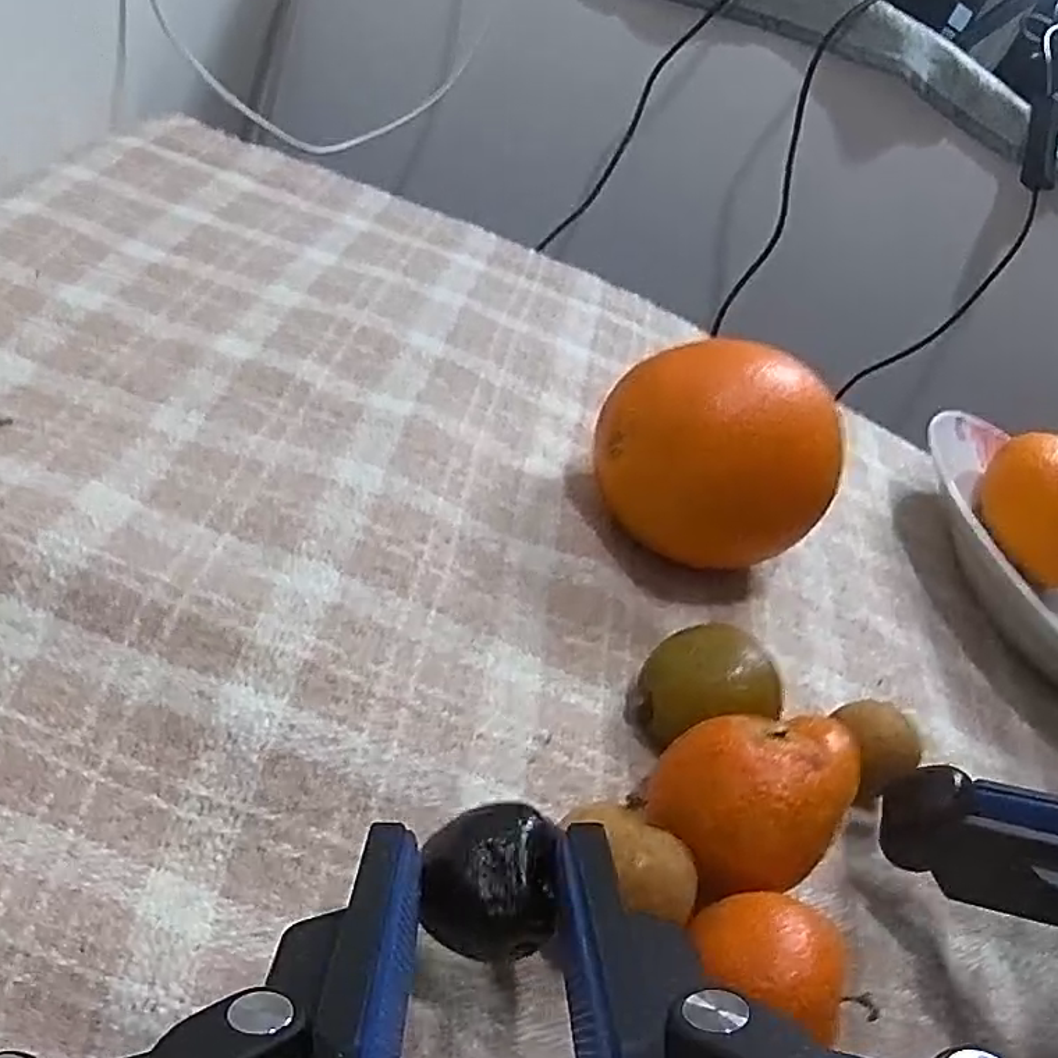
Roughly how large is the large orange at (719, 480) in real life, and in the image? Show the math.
Real size ≈ 6.2 cm
Opposite edges: (719, 338), (719, 568)
Size in the image = 568 − 338 = 230 px
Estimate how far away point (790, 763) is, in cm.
15.0
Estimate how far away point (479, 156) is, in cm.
47.5
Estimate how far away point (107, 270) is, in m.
0.228
